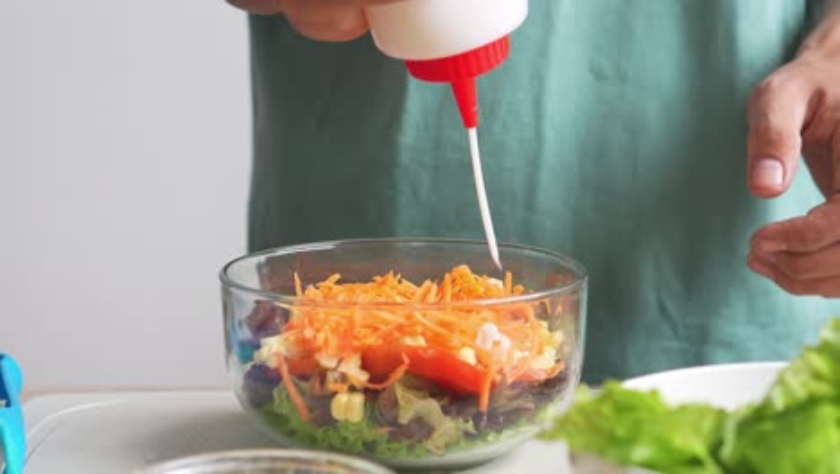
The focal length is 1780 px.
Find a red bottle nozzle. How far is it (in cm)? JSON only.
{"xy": [463, 74], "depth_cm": 97.8}
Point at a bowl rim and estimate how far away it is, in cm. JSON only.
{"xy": [406, 306], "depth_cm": 92.6}
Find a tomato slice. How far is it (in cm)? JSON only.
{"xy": [426, 367], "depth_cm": 91.7}
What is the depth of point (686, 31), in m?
1.269
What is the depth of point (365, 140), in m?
1.276
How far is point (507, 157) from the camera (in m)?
1.266
